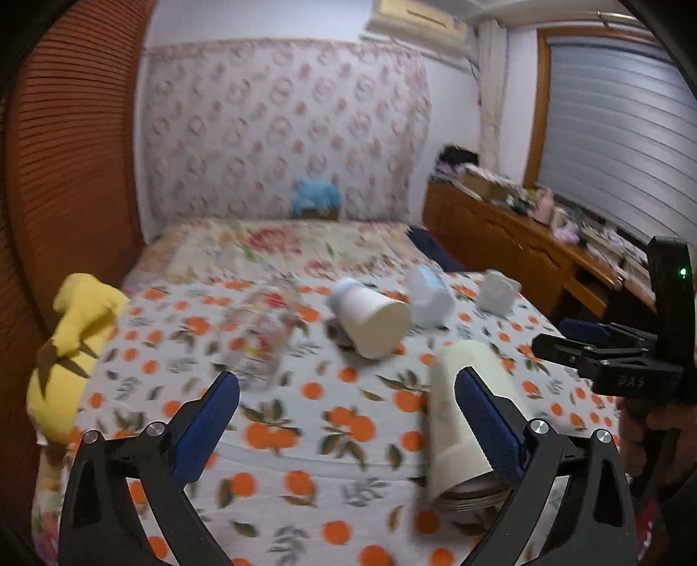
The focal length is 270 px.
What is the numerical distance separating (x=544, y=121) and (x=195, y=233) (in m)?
2.407

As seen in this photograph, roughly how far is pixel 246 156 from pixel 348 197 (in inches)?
35.28

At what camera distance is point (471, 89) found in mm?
1727

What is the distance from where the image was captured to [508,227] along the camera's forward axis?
55.05 inches

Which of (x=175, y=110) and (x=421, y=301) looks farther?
(x=175, y=110)

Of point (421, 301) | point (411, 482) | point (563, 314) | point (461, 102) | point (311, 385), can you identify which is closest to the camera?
point (411, 482)

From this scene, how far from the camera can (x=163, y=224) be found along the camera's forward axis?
1780mm

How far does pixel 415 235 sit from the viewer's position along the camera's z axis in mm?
1448

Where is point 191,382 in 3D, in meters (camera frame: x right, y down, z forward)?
(-0.157, 0.087, 0.226)

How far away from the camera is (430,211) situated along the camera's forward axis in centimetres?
225.2

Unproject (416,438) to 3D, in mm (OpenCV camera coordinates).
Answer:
(61, 126, 208)

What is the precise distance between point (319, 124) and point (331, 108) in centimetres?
16.7

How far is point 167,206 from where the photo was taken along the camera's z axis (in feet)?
5.629

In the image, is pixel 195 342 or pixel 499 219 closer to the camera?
pixel 195 342

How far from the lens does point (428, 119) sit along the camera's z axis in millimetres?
1843

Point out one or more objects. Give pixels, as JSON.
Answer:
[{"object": "yellow plush", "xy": [74, 348]}, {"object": "cream cup", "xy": [462, 418]}]

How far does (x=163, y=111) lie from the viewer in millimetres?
1286

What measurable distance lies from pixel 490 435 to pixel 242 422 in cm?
20.1
